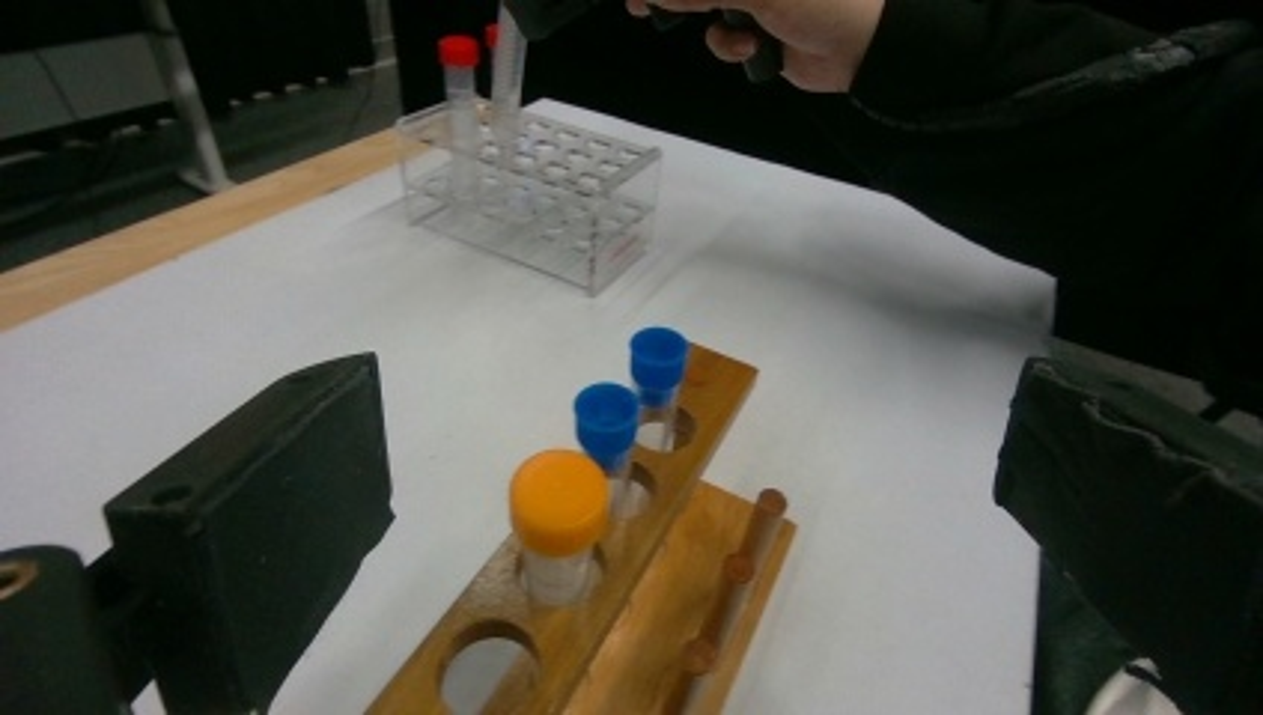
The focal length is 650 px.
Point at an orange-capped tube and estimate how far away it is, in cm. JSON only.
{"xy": [558, 490], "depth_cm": 13.4}
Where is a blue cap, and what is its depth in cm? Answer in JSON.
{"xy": [606, 406], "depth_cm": 16.1}
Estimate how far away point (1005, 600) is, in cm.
26.6
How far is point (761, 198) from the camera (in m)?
0.539
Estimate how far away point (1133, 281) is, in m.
0.366
